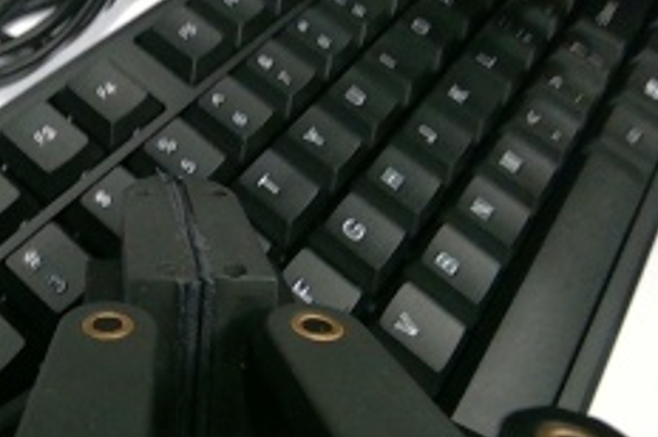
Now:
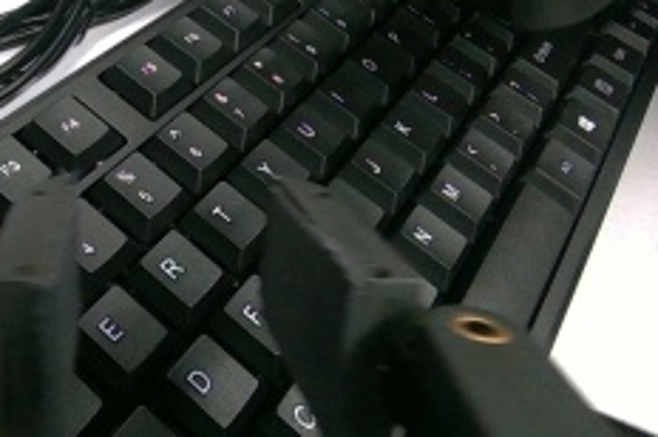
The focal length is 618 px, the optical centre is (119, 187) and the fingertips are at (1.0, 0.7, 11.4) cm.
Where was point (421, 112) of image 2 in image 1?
[476, 77]
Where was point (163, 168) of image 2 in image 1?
[206, 136]
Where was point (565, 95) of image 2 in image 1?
[631, 58]
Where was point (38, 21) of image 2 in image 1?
out of view
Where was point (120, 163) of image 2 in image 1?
[160, 130]
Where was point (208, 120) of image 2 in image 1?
[252, 85]
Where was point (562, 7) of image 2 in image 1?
out of view
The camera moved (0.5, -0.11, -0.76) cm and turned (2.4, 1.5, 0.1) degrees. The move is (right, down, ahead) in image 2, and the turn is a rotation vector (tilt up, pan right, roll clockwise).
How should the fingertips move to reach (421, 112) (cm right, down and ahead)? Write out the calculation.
In image 1: (476, 77)
Lens distortion: small
Without the rotation = (476, 77) rotated by (-2.4, -1.5, -0.1) degrees = (452, 104)
Shift in x = 452 - 421 = 31 px
Pixels from centre = 452 - 119 = 333 px
Depth = (focal length * move right - pixels from centre * move ahead) / shift = (618 * 0.5 - 333 * (-0.76)) / 31 = (309 - (-253.08)) / 31 = 562.08 / 31 = 18.1 cm
Right of the camera = (x - centre x) * depth / focal length = (421 - 119) * 18.1 / 618 = 8.8 cm
Down from the camera = (y - centre y) * depth / focal length = (112 - 187) * 18.1 / 618 = -2.2 cm
From the fingertips = (right, down, depth) - fingertips = (8.8, -2.2, 18.1) - (1.0, 0.7, 11.4) = (7.8, -2.9, 6.7) cm
Between the fingers? no
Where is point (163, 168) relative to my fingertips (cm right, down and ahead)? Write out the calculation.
In image 1: (206, 136)
Lens distortion: small
Without the rotation = (206, 136) rotated by (-2.4, -1.5, -0.1) degrees = (189, 162)
Shift in x = 189 - 163 = 26 px
Pixels from centre = 189 - 119 = 70 px
Depth = (focal length * move right - pixels from centre * move ahead) / shift = (618 * 0.5 - 70 * (-0.76)) / 26 = (309 - (-53.2)) / 26 = 362.2 / 26 = 13.9 cm
Right of the camera = (x - centre x) * depth / focal length = (163 - 119) * 13.9 / 618 = 1.0 cm
Down from the camera = (y - centre y) * depth / focal length = (168 - 187) * 13.9 / 618 = -0.4 cm
From the fingertips = (right, down, depth) - fingertips = (1.0, -0.4, 13.9) - (1.0, 0.7, 11.4) = (0.0, -1.1, 2.5) cm
Between the fingers? no
